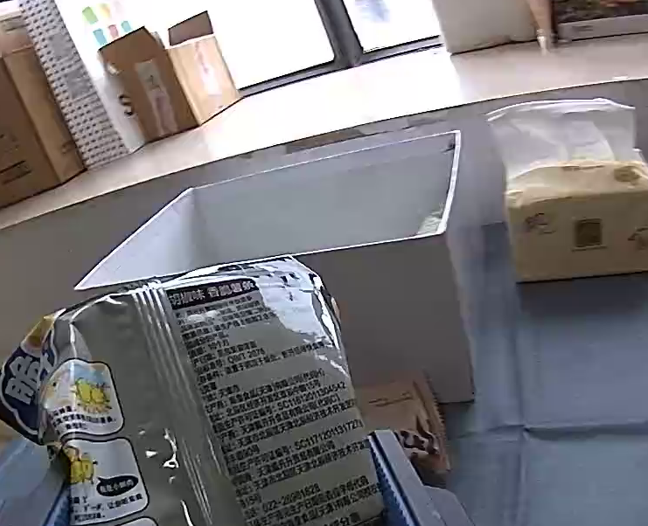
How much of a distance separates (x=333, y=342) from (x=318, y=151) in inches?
18.89

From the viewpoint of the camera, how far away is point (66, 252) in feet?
2.450

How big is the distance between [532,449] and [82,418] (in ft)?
0.881

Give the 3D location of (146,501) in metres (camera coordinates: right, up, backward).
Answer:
(-0.031, -0.043, -0.086)

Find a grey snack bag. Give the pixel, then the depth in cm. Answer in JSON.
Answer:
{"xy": [200, 450], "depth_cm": 9.2}

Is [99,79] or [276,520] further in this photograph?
[99,79]

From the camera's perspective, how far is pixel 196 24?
106.7cm

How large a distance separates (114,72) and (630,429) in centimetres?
98.5

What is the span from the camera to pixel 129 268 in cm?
45.9

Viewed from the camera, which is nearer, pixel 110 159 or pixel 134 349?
pixel 134 349

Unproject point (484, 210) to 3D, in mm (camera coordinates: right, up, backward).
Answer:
(171, 57, -548)

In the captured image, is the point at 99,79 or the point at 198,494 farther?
the point at 99,79

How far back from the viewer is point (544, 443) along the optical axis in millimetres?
285

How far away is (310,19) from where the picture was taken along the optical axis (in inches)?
41.62

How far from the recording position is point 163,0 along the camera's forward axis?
1094mm

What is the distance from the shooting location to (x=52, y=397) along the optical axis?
94 millimetres

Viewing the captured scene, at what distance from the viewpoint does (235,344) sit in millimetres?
103

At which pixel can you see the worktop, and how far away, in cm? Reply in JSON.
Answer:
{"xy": [612, 450], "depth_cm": 26.2}

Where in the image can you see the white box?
[324,259]
